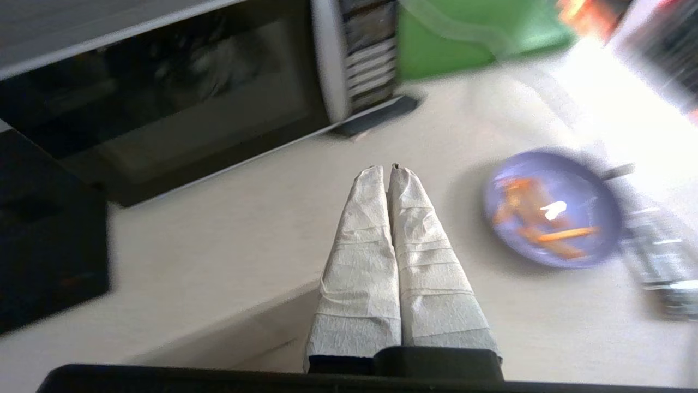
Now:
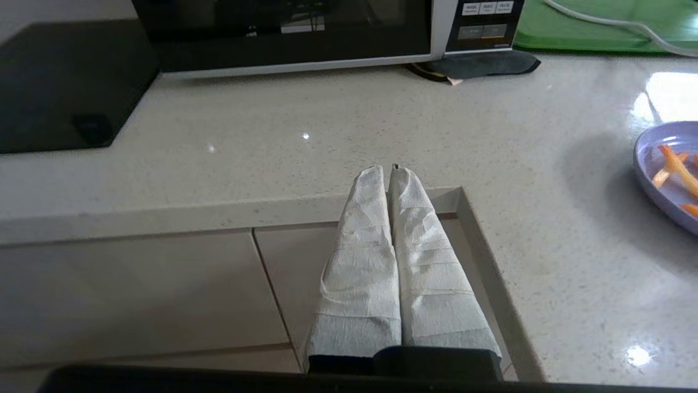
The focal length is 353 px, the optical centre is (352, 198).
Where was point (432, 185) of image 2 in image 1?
hidden
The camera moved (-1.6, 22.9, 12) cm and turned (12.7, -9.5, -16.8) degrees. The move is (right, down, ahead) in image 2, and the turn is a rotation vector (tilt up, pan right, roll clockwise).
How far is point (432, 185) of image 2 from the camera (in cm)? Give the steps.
Match in image 1: hidden, so can't triangulate
Depth ≈ 33.4 cm
